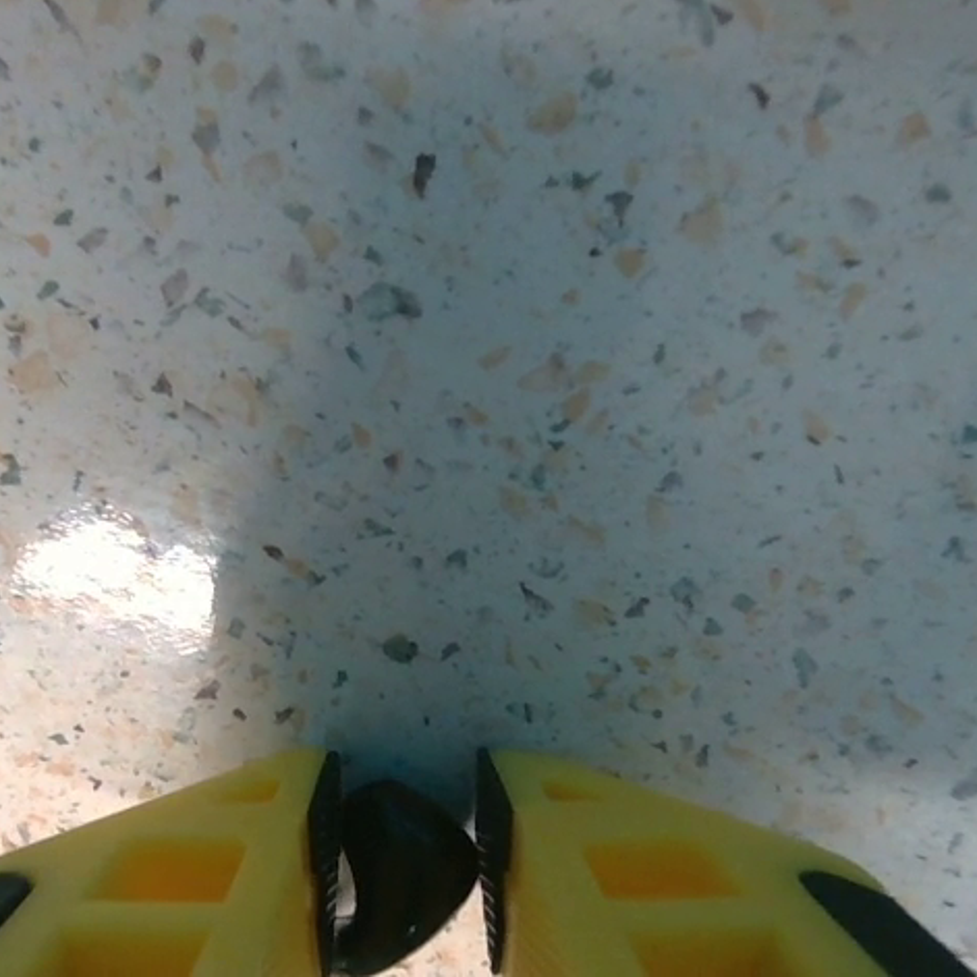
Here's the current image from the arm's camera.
Operator: how should the end effector move to reach the black earbud, relative to itself
Robot: left 0.1 cm, then down 0.0 cm, then back 0.9 cm
